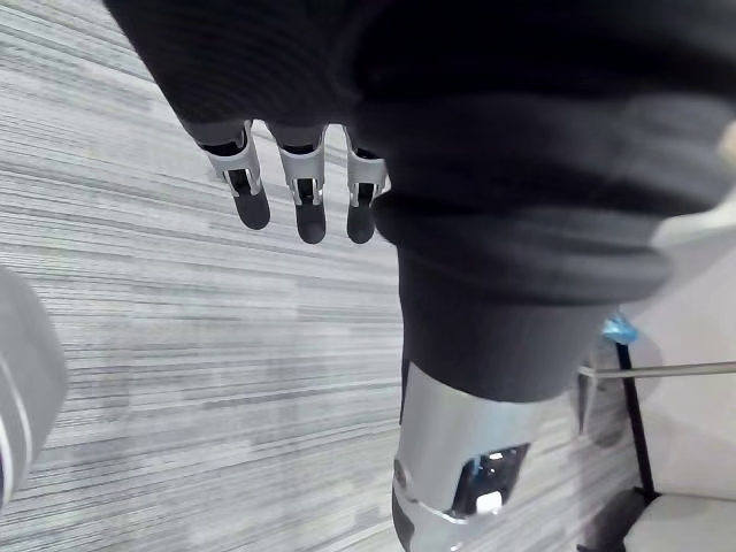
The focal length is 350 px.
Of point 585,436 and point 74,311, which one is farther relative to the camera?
point 585,436

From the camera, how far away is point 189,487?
49.8 centimetres

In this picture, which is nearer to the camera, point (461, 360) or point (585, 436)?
point (461, 360)

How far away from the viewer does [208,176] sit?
0.595m

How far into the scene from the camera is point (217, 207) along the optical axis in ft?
1.956

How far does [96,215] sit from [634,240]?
0.619 meters

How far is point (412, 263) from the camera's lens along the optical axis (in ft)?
0.214

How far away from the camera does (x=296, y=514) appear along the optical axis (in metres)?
0.589

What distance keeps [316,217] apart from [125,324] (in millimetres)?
447

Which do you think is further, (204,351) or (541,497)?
(541,497)

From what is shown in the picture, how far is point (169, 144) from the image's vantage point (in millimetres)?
566

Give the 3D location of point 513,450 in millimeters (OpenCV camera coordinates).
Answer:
(31, 37, 78)

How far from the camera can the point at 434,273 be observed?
0.062 metres

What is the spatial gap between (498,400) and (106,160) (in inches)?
25.22

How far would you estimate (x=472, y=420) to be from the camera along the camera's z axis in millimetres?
71

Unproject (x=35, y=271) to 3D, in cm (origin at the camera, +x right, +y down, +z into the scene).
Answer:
(-42.9, -2.0, 43.4)

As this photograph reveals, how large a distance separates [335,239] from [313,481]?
467 mm
